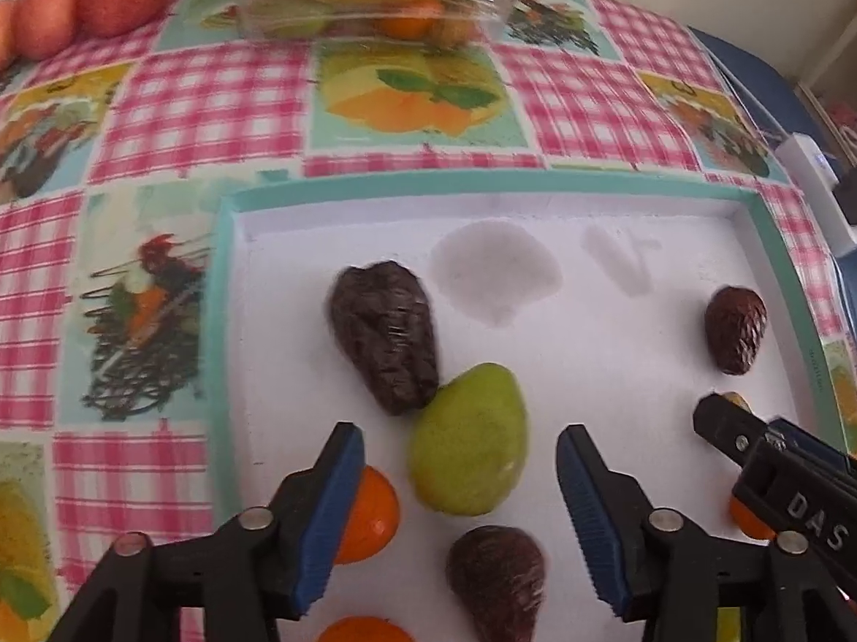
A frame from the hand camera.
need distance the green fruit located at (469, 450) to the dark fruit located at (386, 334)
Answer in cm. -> around 4.6 centimetres
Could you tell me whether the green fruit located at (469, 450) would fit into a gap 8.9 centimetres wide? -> yes
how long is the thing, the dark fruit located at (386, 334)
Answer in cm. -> around 5.3 centimetres
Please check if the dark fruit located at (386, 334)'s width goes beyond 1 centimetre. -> yes
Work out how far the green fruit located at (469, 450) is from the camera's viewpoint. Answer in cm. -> around 13.3 centimetres
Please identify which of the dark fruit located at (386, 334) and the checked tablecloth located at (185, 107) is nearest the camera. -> the dark fruit
